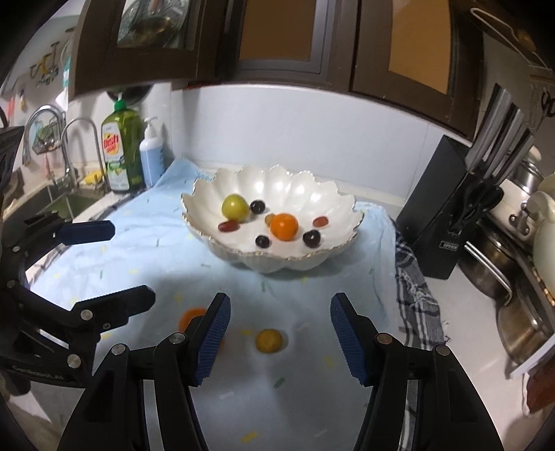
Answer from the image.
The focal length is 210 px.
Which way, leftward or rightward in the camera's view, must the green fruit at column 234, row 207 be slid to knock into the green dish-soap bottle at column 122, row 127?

leftward

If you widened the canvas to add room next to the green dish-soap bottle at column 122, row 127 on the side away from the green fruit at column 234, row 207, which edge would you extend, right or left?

left

